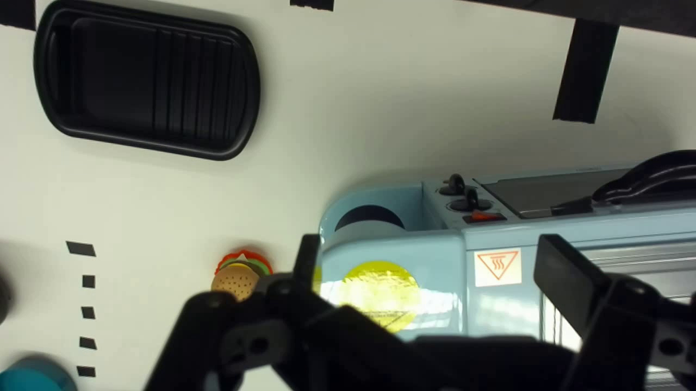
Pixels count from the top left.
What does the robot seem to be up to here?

It seems to be reaching over a table of kitchen-type items, but the exact task isn't clear.

Find the distance between the boxy toaster oven at pixel <499, 304> and the camera. Give it in inches. Roughly is fine.

13

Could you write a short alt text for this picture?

A view from above of a white surface with a black tray, a toy burger and a light blue appliance, with black gripper parts in front.

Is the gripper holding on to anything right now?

Nothing that can be seen

